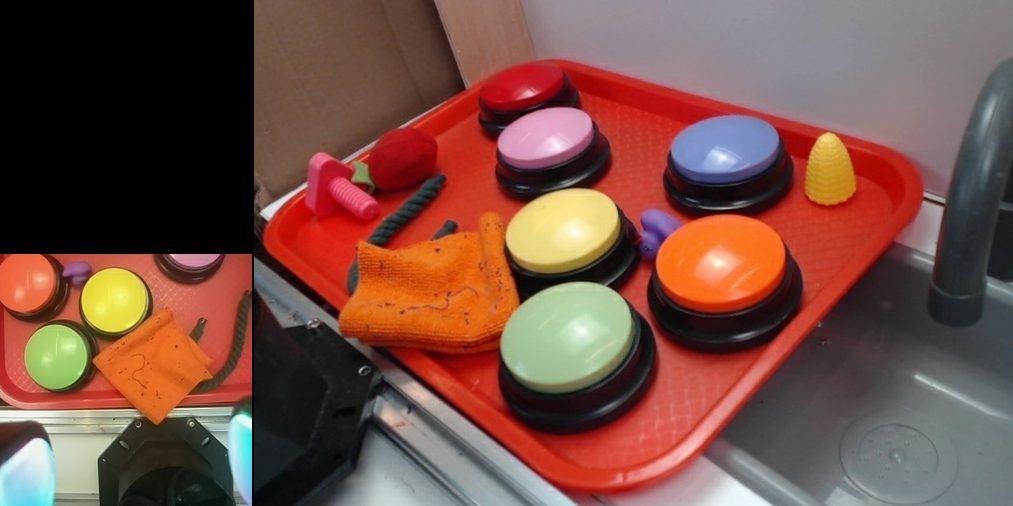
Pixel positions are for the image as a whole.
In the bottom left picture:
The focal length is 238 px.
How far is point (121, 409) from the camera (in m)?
0.282
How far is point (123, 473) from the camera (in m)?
0.246
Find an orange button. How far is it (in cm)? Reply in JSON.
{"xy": [24, 281], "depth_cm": 25.1}
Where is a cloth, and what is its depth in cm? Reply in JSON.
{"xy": [152, 362], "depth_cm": 26.9}
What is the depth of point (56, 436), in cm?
28.1
